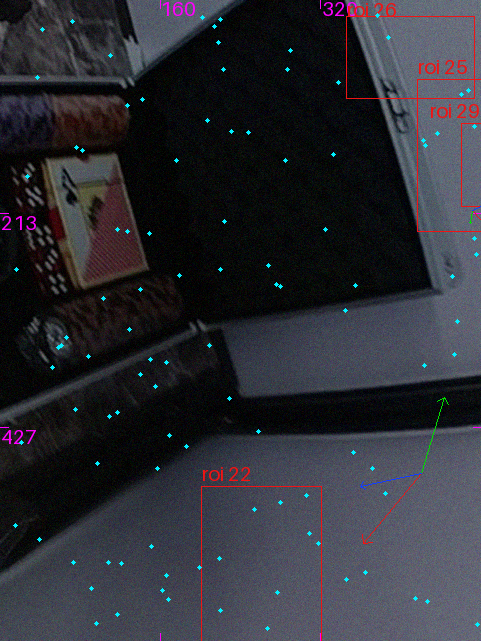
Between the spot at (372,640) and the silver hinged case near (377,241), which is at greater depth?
silver hinged case near (377,241)
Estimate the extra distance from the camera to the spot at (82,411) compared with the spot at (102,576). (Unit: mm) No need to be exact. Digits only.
55
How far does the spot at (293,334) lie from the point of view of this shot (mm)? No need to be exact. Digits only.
476
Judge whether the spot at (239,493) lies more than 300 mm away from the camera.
yes
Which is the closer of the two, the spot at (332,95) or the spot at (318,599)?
spot at (318,599)
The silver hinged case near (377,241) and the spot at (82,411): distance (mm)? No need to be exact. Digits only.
230
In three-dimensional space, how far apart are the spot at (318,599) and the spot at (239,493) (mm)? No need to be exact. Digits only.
147
